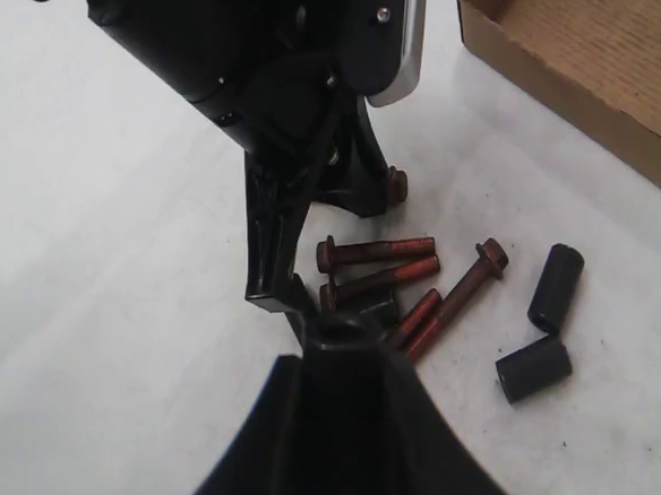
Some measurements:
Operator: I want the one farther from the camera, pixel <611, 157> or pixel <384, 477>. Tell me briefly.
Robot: Comparing pixel <384, 477> and pixel <611, 157>, the more distant object is pixel <611, 157>.
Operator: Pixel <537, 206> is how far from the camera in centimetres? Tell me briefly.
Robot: Seen from the camera, pixel <537, 206> lies at a depth of 29.8 cm.
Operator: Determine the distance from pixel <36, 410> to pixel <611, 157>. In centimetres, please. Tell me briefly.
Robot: The real-world distance between pixel <36, 410> and pixel <611, 157> is approximately 35.7 cm.
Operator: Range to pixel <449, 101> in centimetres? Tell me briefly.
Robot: Pixel <449, 101> has a depth from the camera of 33.9 cm.
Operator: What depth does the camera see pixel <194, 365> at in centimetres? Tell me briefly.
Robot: Pixel <194, 365> lies at roughly 32.4 cm from the camera.
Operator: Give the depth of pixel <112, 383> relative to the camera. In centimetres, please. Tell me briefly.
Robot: Pixel <112, 383> has a depth from the camera of 33.3 cm.
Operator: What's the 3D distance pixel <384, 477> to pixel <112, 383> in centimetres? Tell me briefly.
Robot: A string stretched from pixel <384, 477> to pixel <112, 383> would measure 26.6 cm.
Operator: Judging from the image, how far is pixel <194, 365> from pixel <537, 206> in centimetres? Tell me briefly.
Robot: The real-world distance between pixel <194, 365> and pixel <537, 206> is approximately 21.1 cm.
